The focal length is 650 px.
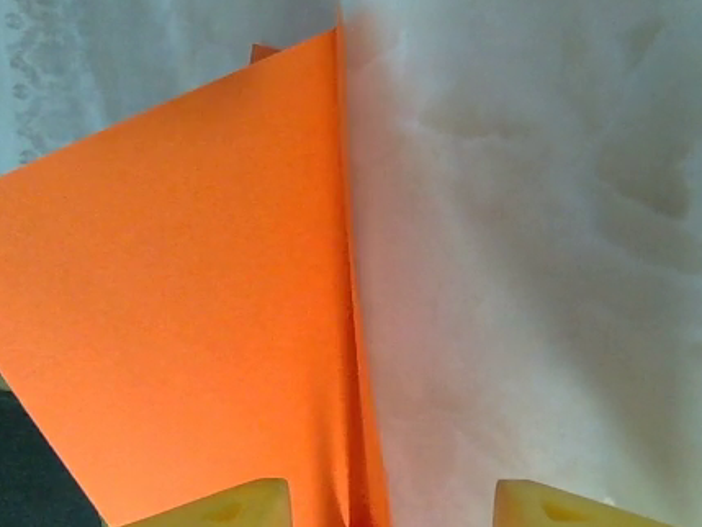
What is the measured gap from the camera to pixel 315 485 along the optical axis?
13.9cm

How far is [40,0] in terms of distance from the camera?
1.631ft

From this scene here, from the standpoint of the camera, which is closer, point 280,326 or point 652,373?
point 652,373

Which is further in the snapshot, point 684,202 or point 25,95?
point 25,95

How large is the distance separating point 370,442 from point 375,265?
0.040m

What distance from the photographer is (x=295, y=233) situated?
13.0 centimetres

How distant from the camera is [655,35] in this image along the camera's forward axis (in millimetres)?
79

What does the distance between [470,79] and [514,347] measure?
0.045 meters

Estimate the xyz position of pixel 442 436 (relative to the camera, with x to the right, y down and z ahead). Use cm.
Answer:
(1.8, 3.3, 12.2)

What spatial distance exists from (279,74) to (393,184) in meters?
0.030

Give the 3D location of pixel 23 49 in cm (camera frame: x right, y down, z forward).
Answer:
(-27.6, -18.0, 55.8)

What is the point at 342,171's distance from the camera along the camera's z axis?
135 mm

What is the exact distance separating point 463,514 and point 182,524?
62mm

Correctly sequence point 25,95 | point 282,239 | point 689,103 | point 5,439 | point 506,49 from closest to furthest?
point 689,103, point 506,49, point 282,239, point 5,439, point 25,95

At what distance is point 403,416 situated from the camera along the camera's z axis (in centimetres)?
13.1

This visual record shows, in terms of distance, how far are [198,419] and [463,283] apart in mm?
60

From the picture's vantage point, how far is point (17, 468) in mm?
153

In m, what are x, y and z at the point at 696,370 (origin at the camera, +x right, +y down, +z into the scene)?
(0.044, 0.014, 0.080)

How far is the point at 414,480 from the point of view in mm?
130

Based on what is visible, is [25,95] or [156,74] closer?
[156,74]

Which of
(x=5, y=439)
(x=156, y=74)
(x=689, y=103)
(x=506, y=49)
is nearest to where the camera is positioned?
(x=689, y=103)

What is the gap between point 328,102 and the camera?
0.418 ft
